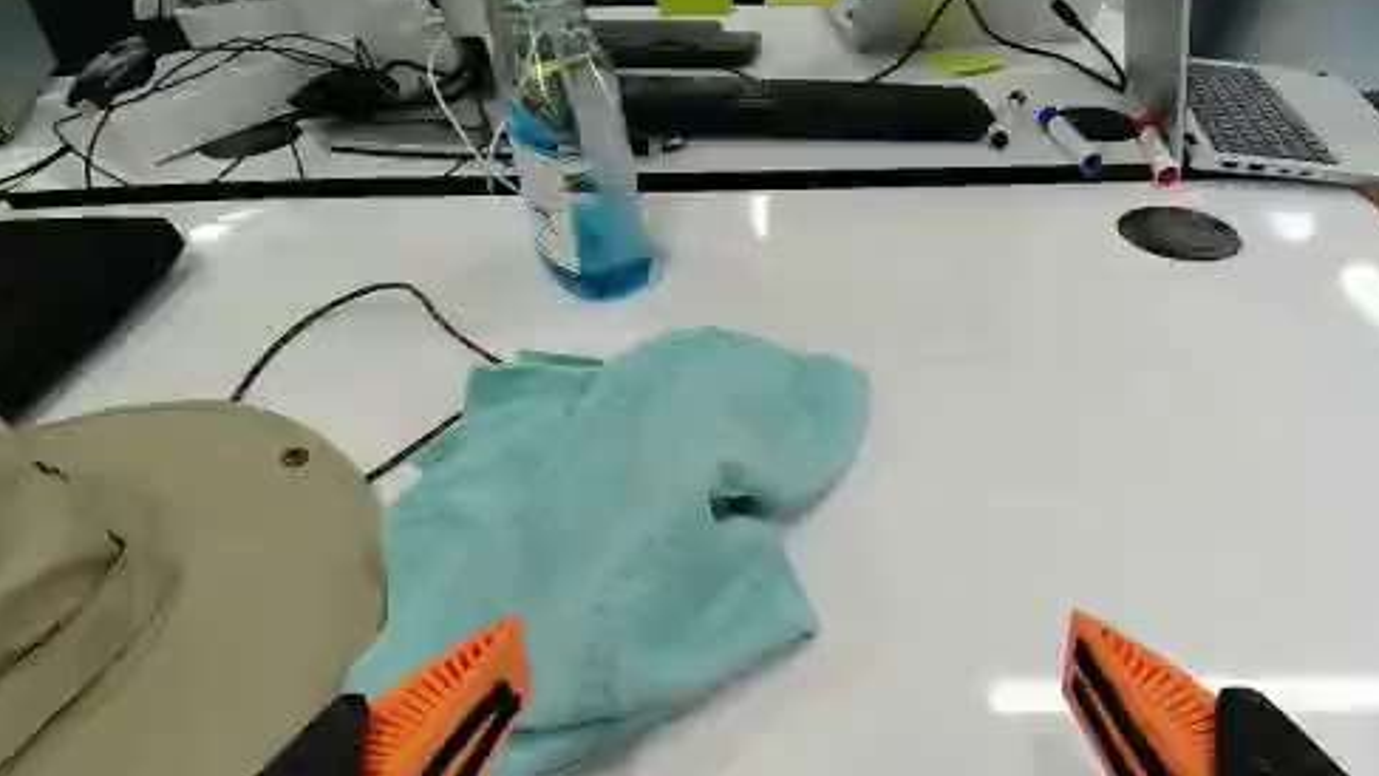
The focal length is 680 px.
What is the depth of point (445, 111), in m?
0.606
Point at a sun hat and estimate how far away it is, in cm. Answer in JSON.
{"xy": [199, 630], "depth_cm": 25.7}
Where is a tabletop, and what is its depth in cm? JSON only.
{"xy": [1015, 491], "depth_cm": 33.3}
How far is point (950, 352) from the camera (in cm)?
41.5
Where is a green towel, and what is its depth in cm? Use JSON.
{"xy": [635, 522], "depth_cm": 26.9}
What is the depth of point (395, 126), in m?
0.612
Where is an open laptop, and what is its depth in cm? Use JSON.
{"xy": [1286, 117], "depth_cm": 65.9}
